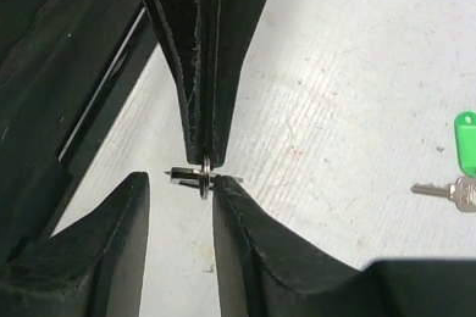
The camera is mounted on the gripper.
<question>Which way must the camera pan, right or left, for the tiny silver key at (466, 193) to arrive at the middle of the frame?</question>
<answer>Right.</answer>
<question>Is a left pan the correct fix for the tiny silver key at (466, 193) being off-centre?</question>
<answer>No.</answer>
<question>Compared with the spot now at the image centre, does the green tag at (469, 126) slip out of the picture later or earlier when the camera turns left?</question>
<answer>Earlier.</answer>
